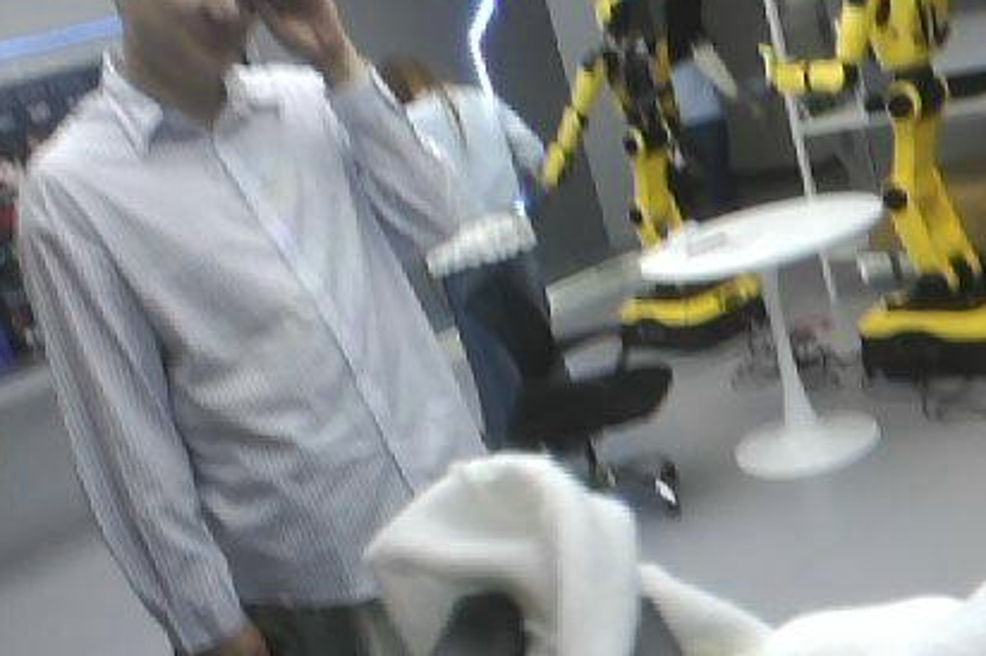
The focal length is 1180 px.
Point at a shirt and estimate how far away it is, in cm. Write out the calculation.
Pixel: (259, 391)
Opposite edges: (211, 128), (335, 603)
Size in pixels = √((335 - 211)² + (603 - 128)²) = 491 px
Real size ≈ 53.6 cm
Distance = focal length × real size / size in pixels = 1180 × 53.6 / 491 = 128.8 cm
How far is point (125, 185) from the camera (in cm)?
119.6
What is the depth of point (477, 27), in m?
4.225
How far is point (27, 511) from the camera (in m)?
4.115
